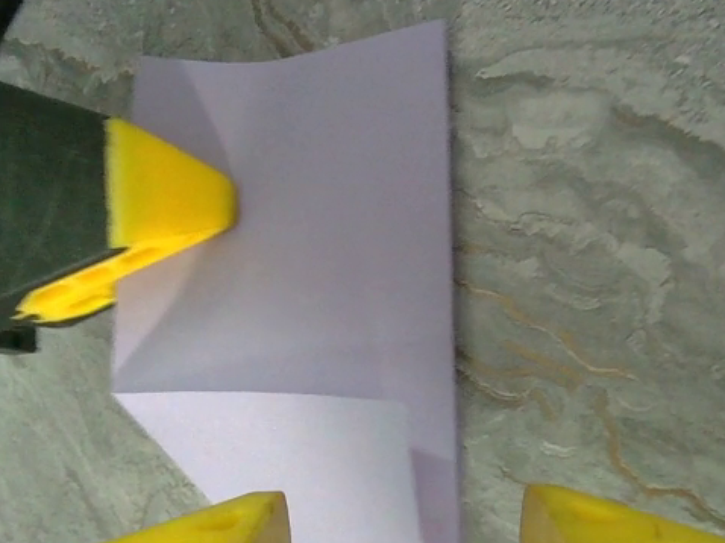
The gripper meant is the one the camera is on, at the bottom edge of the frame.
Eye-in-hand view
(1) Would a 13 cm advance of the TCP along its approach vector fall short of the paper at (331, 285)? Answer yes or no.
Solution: no
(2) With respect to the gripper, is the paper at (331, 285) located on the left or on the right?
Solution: left
